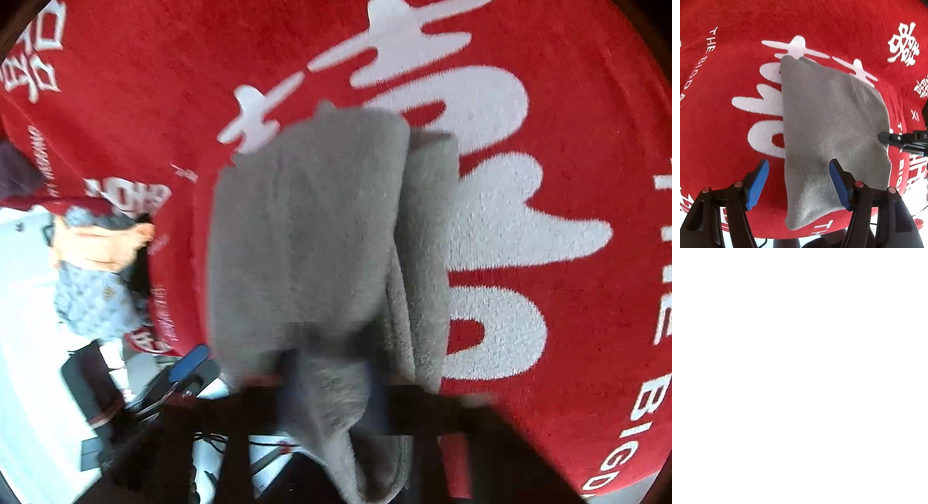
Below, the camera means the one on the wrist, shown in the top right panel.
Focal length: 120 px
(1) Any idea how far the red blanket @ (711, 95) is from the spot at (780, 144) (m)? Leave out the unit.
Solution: 0.165
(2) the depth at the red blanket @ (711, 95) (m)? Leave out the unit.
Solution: 0.170
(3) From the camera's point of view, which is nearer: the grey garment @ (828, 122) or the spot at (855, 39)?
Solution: grey garment @ (828, 122)
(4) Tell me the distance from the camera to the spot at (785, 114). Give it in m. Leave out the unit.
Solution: 0.162
